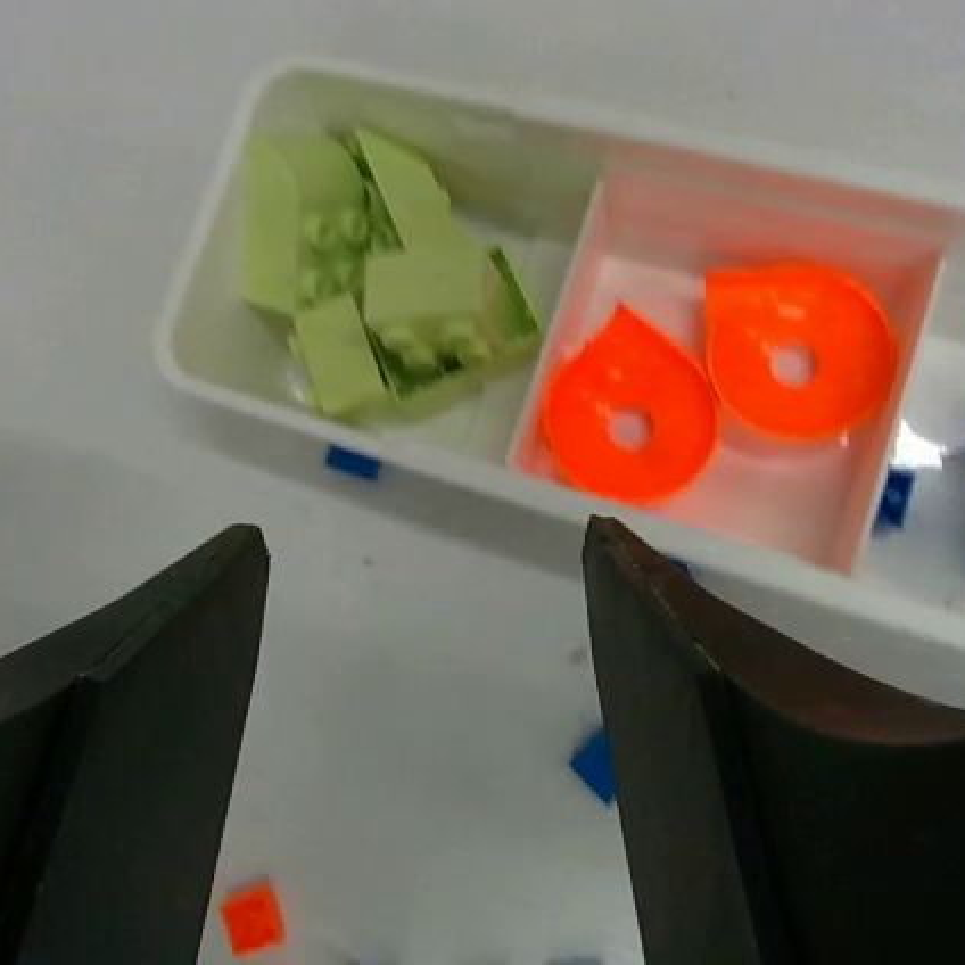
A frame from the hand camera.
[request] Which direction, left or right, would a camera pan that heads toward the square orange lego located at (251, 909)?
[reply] left
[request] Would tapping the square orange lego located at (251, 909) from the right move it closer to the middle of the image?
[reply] no
